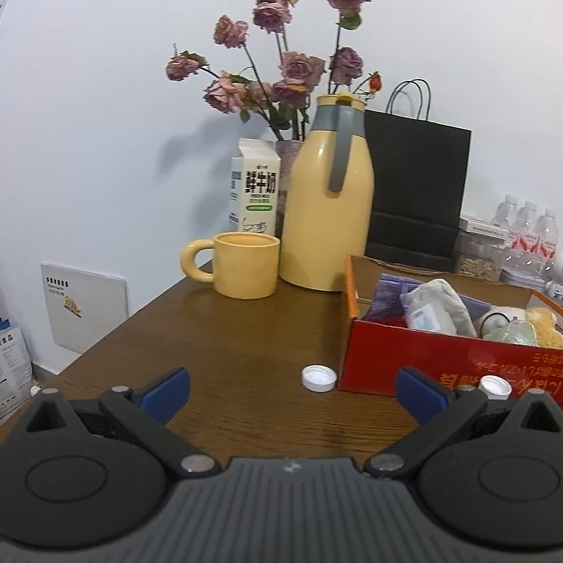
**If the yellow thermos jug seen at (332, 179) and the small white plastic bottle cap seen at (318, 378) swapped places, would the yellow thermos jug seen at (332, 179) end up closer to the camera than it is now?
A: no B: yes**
B

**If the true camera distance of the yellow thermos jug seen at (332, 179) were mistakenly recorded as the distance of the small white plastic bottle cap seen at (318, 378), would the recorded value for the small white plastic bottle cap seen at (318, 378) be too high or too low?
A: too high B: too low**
A

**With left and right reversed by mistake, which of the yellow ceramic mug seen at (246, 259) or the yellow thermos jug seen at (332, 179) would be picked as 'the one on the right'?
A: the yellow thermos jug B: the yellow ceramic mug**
B

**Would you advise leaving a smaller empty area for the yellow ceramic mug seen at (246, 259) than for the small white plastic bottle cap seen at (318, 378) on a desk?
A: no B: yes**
A

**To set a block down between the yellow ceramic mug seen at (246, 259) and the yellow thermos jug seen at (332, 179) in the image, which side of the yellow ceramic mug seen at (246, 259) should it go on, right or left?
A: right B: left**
A

